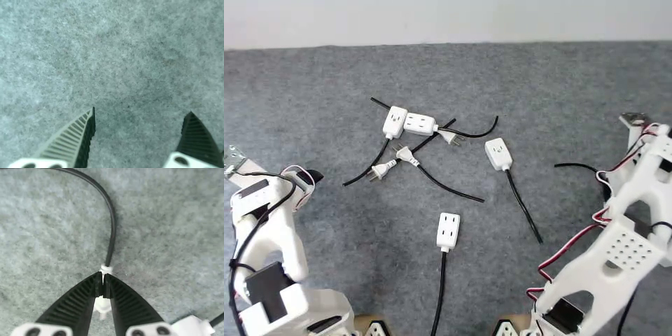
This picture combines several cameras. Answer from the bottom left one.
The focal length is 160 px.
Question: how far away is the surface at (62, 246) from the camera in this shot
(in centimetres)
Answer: 12.9 cm.

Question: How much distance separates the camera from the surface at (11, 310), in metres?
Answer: Approximately 0.172 m.

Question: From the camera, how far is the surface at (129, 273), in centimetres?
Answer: Maybe 13.8 cm.

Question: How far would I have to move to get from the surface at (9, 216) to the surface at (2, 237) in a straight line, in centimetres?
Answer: Close to 2.1 cm.

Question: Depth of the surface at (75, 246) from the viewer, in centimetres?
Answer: Roughly 12.8 cm from the viewpoint.

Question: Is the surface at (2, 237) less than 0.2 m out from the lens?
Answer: Yes.

